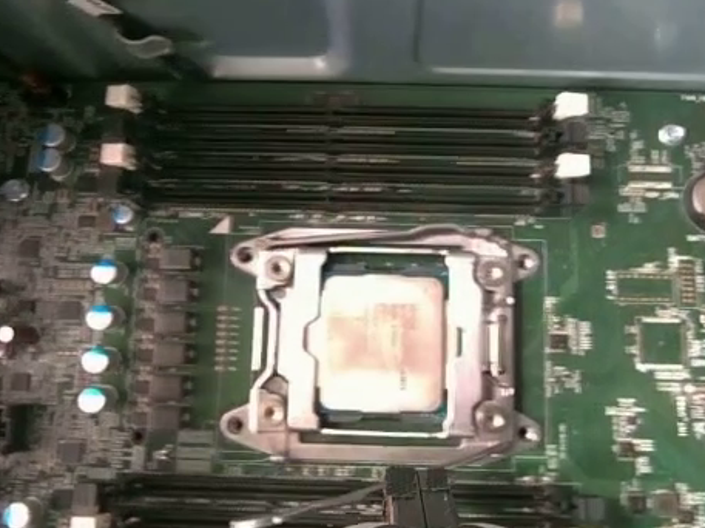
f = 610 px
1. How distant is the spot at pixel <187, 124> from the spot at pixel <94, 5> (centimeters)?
about 4.8 centimetres
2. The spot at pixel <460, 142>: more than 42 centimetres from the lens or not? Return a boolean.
false
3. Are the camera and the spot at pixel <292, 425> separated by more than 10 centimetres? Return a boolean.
true
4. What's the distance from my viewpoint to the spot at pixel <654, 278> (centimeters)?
about 20.1 centimetres
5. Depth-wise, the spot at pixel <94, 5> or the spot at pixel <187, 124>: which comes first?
the spot at pixel <94, 5>
